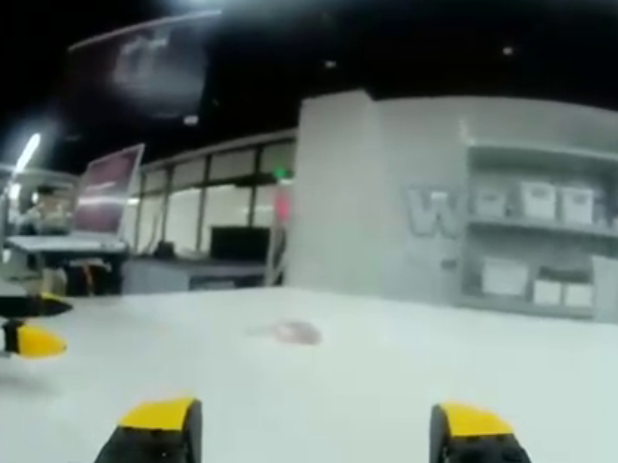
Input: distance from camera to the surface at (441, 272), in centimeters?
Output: about 265.8 centimeters
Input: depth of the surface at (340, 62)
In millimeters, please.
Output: about 2803 millimeters
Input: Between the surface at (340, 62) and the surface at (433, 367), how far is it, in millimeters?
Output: about 3054 millimeters
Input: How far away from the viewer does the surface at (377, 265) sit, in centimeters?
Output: about 291.1 centimeters
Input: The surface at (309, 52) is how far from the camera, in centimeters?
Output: about 271.0 centimeters
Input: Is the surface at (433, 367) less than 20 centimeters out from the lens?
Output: no
